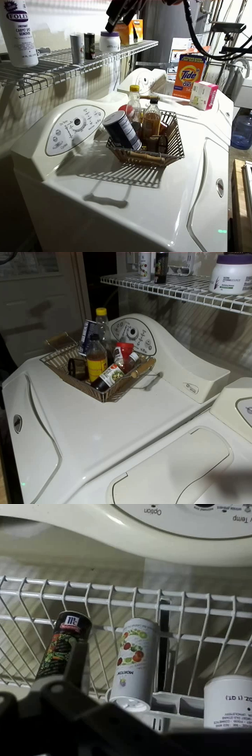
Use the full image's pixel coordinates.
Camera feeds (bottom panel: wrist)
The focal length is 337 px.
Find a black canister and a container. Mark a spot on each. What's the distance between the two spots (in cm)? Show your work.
Black canister: at (58, 647), depth ~ 34.4 cm
Container: at (133, 661), depth ~ 32.8 cm
Offset in the image plane ~ 7.7 cm
Depth offset = 34.4 - 32.8 = 1.6 cm
Total distance = sqrt(offset in the image plane**2 + depth offset**2) = sqrt(7.7**2 + 1.6**2) = 7.9 cm
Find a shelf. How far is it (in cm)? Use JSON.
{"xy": [97, 587], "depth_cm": 36.5}
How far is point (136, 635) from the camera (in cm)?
34.6
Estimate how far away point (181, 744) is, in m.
0.087
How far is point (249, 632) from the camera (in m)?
0.358
